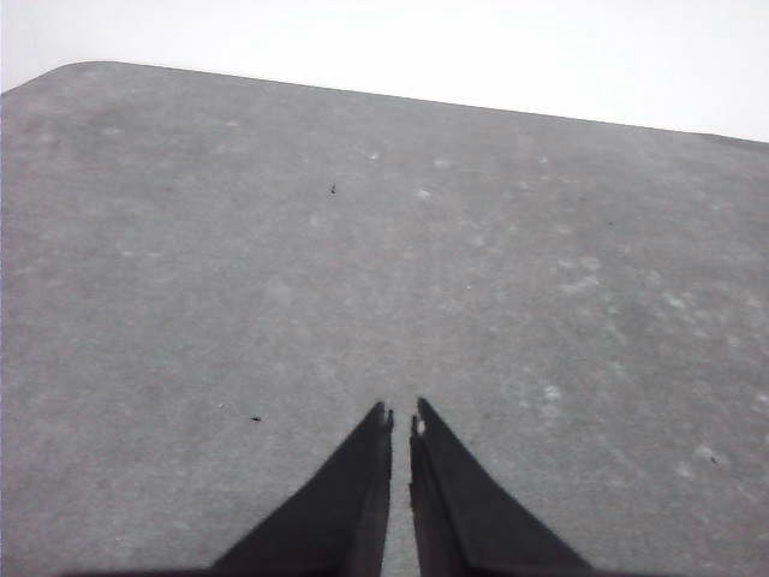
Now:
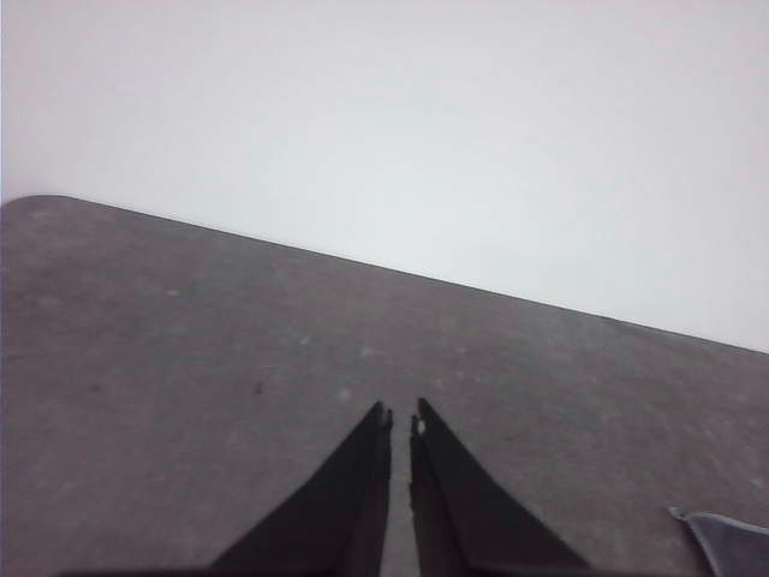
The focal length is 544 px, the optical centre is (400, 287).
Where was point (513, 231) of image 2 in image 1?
[586, 36]
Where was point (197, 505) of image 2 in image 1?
[287, 269]
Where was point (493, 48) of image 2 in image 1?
out of view
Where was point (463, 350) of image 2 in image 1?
[543, 159]
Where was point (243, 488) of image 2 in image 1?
[331, 258]
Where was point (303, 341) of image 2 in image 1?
[371, 156]
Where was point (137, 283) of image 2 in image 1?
[195, 117]
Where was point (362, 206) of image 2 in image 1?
[415, 29]
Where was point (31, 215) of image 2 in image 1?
[84, 75]
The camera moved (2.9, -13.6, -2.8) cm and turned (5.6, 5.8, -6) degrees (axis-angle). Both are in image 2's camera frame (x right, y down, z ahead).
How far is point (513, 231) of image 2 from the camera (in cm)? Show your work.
Match in image 1: (586, 36)
Lens distortion: small
Corrected for the turn = (586, 36) rotated by (-5.6, -5.8, 6) degrees = (541, 121)
Shift in y = 121 − 231 = -110 px
Pixels from centre = 121 − 287 = -166 px
Depth = (focal length × move down − pixels from centre × move ahead) ÷ shift = (544 × (-13.6) − (-166) × (-2.8)) ÷ (-110) = (-7398.4 − 464.8) ÷ (-110) = -7863.2 ÷ (-110) = 71.5 cm
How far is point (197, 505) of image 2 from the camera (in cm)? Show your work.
Match in image 1: (287, 269)
Lens distortion: small
Corrected for the turn = (287, 269) rotated by (-5.6, -5.8, 6) degrees = (228, 307)
Shift in y = 307 − 505 = -198 px
Pixels from centre = 307 − 287 = 20 px
Depth = (focal length × move down − pixels from centre × move ahead) ÷ shift = (544 × (-13.6) − 20 × (-2.8)) ÷ (-198) = (-7398.4 − (-56)) ÷ (-198) = -7342.4 ÷ (-198) = 37.1 cm
